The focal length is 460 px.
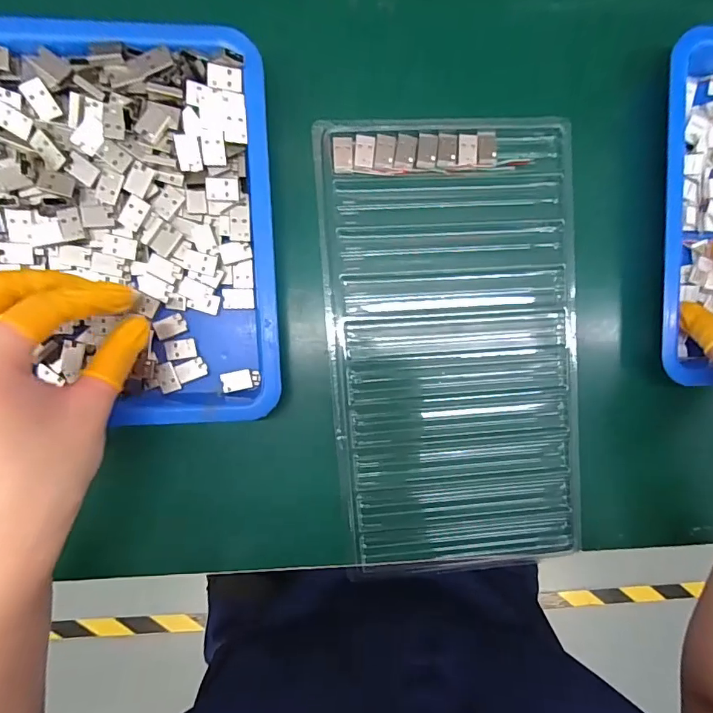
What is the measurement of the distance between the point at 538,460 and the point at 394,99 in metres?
0.26

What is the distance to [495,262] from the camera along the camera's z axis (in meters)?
0.30

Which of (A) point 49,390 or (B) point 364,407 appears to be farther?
(B) point 364,407

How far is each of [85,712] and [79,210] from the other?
77.8 centimetres

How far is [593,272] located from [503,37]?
0.16m

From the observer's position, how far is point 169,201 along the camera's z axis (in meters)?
0.29

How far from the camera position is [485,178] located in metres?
0.30

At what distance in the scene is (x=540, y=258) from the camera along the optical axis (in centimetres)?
30.0

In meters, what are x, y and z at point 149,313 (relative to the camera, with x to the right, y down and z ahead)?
(-0.122, -0.023, 0.293)

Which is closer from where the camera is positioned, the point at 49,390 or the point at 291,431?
the point at 49,390

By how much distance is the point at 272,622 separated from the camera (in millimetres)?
323

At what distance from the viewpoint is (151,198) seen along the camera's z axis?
0.950 ft

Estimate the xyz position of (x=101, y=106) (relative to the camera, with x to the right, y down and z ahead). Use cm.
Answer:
(-13.7, -13.4, 28.5)

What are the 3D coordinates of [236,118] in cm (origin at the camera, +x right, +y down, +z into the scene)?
(-6.4, -13.0, 28.0)

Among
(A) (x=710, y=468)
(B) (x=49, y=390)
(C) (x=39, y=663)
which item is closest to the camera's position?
(B) (x=49, y=390)

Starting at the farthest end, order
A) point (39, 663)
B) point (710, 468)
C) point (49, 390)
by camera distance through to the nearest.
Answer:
point (710, 468)
point (39, 663)
point (49, 390)

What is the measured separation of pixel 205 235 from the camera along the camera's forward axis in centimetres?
29.4

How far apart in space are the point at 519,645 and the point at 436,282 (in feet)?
0.81

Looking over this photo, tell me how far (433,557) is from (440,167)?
25.9cm

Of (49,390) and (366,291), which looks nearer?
(49,390)

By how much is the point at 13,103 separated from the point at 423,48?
0.780ft

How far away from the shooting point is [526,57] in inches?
12.46

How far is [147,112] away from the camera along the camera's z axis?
278 millimetres
